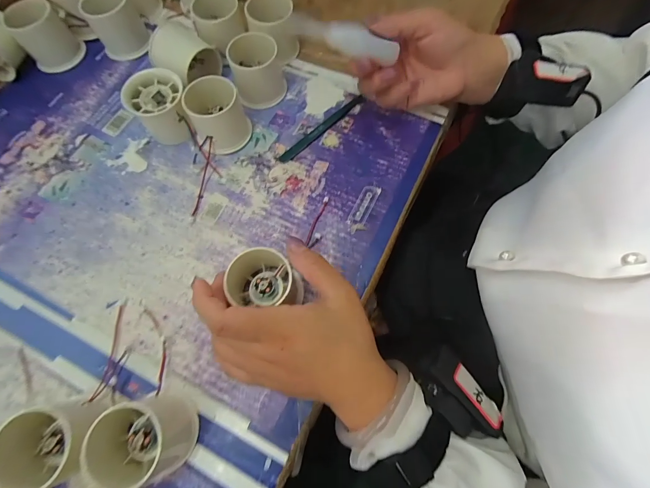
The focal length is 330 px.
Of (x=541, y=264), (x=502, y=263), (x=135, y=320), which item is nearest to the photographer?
(x=541, y=264)

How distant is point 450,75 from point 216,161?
24.2 centimetres

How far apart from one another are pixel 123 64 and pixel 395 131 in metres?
0.321

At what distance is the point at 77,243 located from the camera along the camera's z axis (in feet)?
1.013

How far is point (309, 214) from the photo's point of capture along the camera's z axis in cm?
31.3

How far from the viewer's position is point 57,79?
0.376 meters

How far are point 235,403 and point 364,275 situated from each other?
5.84 inches

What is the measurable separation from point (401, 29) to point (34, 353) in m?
0.413

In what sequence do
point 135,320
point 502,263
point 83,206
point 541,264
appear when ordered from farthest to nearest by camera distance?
point 83,206, point 135,320, point 502,263, point 541,264

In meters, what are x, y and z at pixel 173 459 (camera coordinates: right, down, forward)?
(-0.111, 0.157, 0.239)

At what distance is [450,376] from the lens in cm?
24.1

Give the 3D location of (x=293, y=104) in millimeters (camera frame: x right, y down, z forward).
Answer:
(-35, -154, 363)

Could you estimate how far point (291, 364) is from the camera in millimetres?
221

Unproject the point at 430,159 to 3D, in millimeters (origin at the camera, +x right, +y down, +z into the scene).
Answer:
(107, -86, 334)

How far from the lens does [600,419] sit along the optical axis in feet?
0.553

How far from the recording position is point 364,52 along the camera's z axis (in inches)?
11.02

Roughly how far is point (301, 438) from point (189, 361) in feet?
0.359

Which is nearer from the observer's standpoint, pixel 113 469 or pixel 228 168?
pixel 113 469

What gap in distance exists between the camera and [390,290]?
0.352 m

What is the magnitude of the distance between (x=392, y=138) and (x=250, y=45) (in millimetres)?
178

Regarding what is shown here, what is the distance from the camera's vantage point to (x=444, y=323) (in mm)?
282

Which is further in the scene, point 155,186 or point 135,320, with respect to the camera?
point 155,186

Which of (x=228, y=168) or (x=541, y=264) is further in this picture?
(x=228, y=168)
